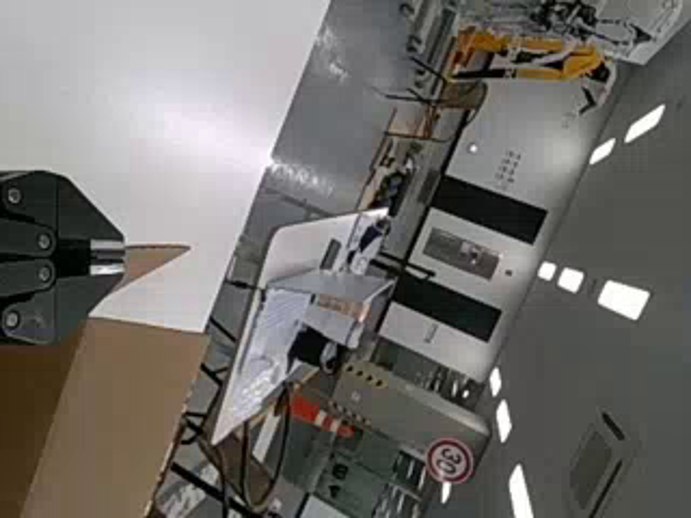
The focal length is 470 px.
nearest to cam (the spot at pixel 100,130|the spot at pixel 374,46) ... spot at pixel 100,130
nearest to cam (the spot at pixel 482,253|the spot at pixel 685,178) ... spot at pixel 685,178
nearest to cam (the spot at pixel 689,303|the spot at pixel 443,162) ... spot at pixel 689,303
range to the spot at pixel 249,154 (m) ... 0.6
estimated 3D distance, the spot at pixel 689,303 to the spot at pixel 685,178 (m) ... 1.7
